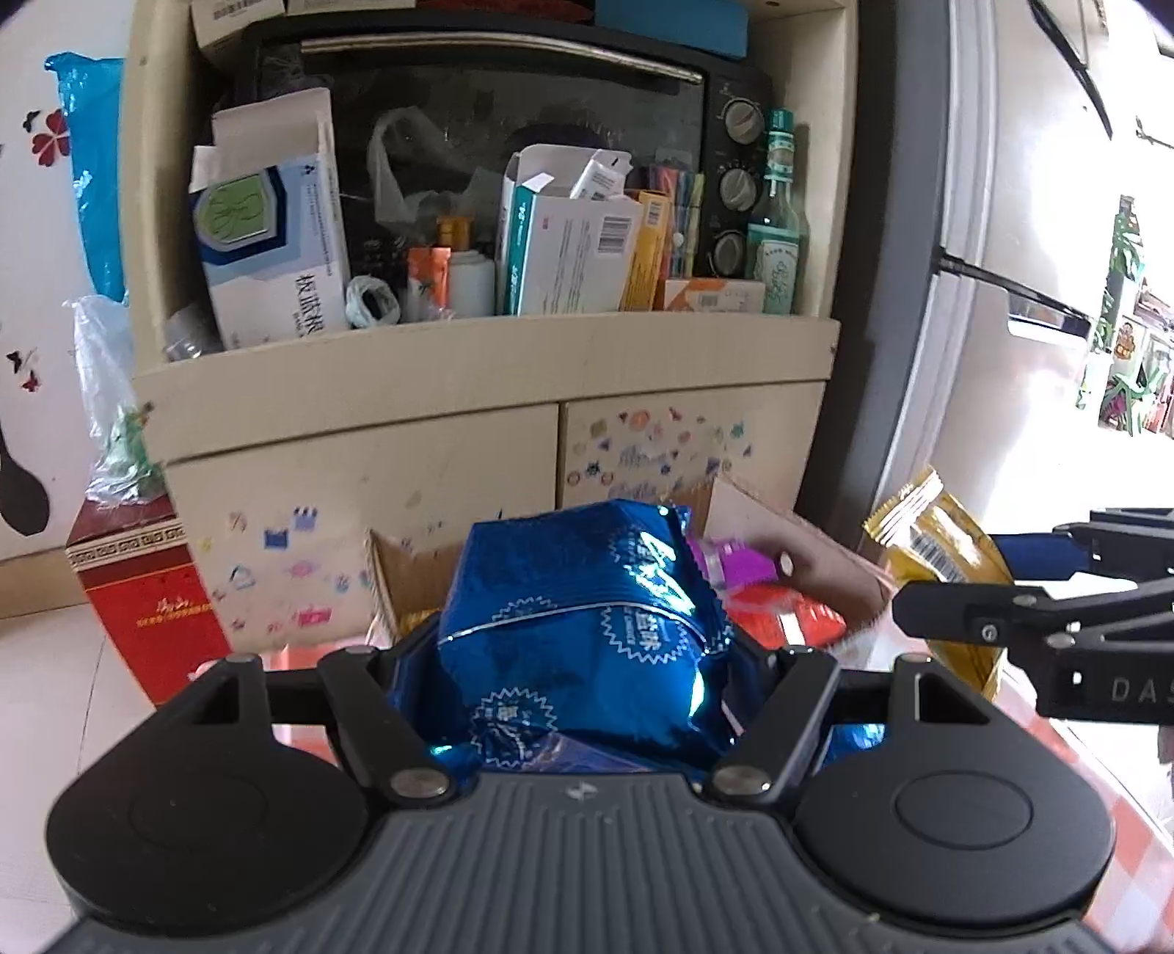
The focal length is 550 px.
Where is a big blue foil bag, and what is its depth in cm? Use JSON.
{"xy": [585, 637], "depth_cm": 10.0}
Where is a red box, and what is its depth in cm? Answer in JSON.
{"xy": [128, 555], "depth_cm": 41.9}
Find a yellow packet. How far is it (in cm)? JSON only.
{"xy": [923, 528], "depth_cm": 15.8}
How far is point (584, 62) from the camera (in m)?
0.324
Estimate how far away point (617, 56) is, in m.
0.303
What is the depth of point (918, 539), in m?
0.153
